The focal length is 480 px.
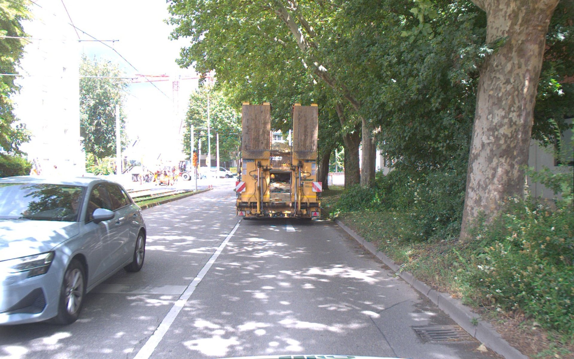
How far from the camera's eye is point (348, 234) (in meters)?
12.3

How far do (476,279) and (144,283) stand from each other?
4.28 meters

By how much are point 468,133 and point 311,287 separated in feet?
11.7

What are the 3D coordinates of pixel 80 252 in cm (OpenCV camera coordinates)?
(-220, 75, 504)

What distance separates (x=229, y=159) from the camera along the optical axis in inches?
3059

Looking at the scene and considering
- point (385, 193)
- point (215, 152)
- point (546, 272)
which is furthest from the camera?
point (215, 152)

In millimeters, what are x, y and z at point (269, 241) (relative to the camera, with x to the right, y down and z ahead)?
(-504, 1408, 10952)

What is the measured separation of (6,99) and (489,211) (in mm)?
25520

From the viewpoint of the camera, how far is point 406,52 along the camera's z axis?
789 cm

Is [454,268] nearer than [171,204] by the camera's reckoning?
Yes

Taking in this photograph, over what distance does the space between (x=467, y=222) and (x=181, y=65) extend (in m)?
20.9

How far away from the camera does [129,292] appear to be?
6138 mm

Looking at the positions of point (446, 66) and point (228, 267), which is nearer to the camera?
point (446, 66)

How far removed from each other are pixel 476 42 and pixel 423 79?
1146 mm

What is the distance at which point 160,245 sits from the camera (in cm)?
1002

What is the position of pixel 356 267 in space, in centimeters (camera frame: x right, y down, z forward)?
(108, 144, 802)

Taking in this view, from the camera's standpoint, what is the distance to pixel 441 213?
8272 millimetres

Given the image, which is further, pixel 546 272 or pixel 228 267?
pixel 228 267

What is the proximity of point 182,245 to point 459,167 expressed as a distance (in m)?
5.68

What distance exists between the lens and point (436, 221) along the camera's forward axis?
8.37 meters

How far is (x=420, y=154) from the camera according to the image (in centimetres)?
1000

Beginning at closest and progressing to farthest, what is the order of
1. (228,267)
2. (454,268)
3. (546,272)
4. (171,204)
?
(546,272)
(454,268)
(228,267)
(171,204)

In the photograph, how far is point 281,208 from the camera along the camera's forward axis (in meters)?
14.2
